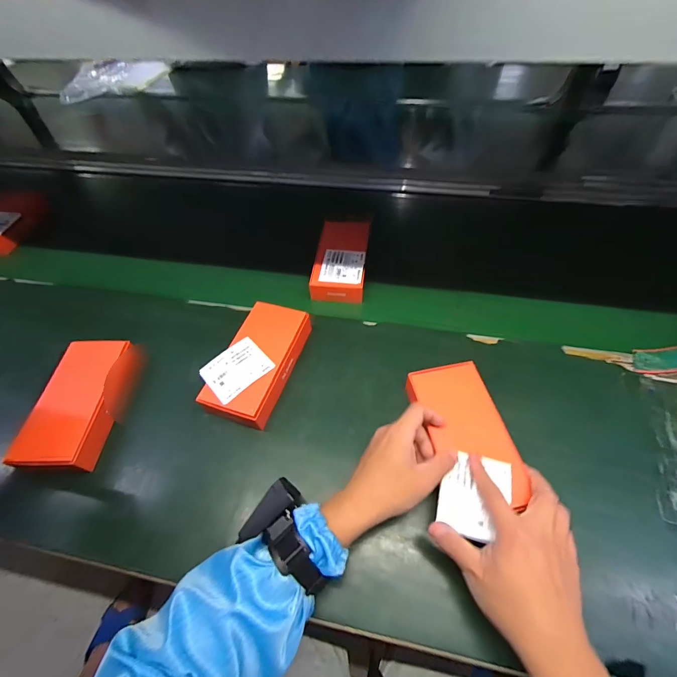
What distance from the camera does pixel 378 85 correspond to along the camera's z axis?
1715 mm

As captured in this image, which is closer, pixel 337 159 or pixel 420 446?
pixel 420 446

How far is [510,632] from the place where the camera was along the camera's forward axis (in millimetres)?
290

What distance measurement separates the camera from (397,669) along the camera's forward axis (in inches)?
20.29

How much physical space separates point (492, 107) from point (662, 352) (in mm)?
2005

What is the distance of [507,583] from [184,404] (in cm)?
57.4

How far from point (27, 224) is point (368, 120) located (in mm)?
1505

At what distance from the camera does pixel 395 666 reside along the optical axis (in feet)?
1.702

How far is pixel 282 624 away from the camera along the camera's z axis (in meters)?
0.299

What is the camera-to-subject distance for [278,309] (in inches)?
21.75

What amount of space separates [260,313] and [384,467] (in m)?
0.303

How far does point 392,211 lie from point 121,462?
2.453 feet

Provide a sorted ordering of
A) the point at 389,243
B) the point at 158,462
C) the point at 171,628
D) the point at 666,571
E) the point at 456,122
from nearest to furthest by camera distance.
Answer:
the point at 171,628 < the point at 666,571 < the point at 158,462 < the point at 389,243 < the point at 456,122

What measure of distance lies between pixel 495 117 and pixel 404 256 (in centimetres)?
174.5

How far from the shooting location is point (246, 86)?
1727 millimetres

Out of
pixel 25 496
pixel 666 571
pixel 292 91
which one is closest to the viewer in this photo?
pixel 666 571

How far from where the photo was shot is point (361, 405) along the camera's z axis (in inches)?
18.35

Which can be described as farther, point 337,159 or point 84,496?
point 337,159

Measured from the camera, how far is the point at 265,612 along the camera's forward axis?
0.301m

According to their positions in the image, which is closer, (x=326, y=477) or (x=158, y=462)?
(x=326, y=477)

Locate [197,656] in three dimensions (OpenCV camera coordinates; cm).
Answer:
(-11.5, 26.0, 27.9)

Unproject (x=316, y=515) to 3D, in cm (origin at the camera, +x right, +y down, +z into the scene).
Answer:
(-2.2, 17.5, 33.8)

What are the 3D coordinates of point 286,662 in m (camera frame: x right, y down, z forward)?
(-0.047, 0.288, 0.303)
